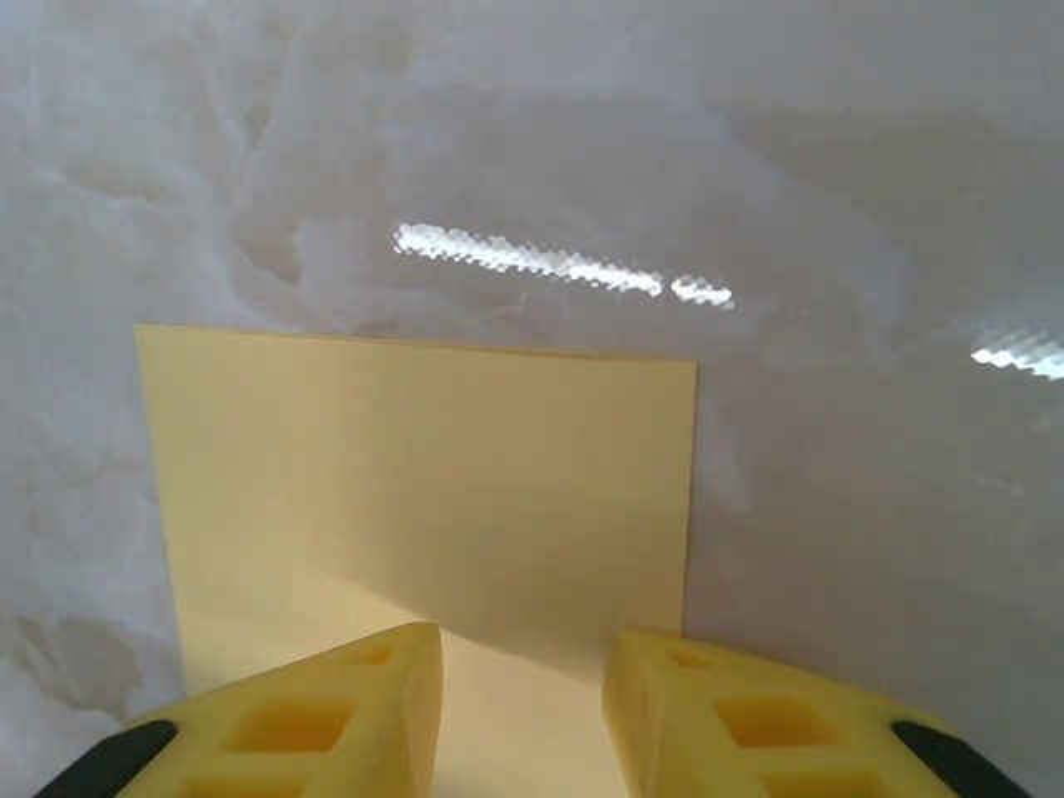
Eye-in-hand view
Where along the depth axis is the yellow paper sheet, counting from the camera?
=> Approx. 10.6 centimetres
